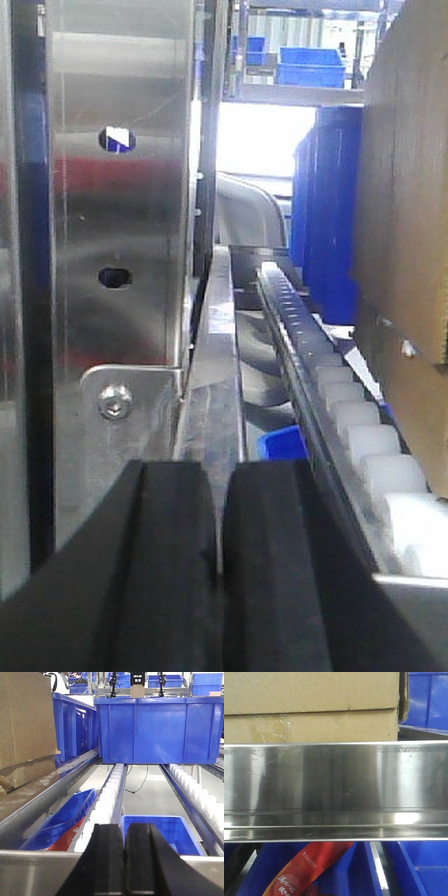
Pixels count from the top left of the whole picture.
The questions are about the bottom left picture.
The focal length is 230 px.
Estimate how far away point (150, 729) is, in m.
0.623
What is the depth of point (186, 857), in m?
0.184
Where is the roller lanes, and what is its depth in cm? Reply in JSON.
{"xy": [205, 802], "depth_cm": 35.0}
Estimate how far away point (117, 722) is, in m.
0.623
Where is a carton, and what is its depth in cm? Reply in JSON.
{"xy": [7, 732], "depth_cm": 34.4}
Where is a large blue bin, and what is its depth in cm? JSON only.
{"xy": [161, 728], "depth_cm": 61.9}
